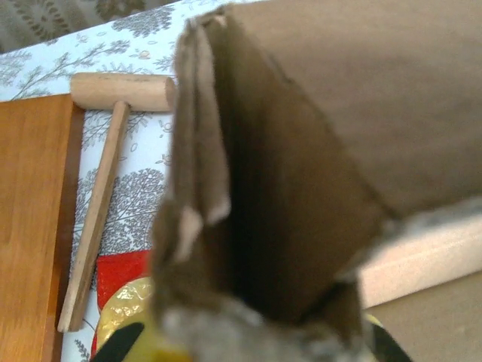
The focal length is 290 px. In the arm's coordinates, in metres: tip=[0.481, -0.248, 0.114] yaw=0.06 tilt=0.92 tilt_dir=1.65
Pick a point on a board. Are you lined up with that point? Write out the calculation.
Board: pixel (30, 241)
Spot straight below the gripper: (252, 307)
Error right in the picture ≈ -0.134 m
Error up in the picture ≈ 0.036 m
Picture right, in the arm's axes = (cos(yaw), sin(yaw)) = (cos(0.06), sin(0.06)) = (0.998, 0.060)
Picture up, in the arm's axes = (-sin(yaw), cos(yaw)) = (-0.060, 0.998)
Move = error right × picture right + error up × picture up = -0.134 × (0.998, 0.060) + 0.036 × (-0.060, 0.998) = (-0.136, 0.028) m
New position = tip + move = (0.481, -0.248) + (-0.136, 0.028) = (0.345, -0.220) m
Length of the move = √((-0.136)² + 0.028²) = 0.139 m
Lined up (within 0.02 m)? 0.139 ≥ 0.02, so no
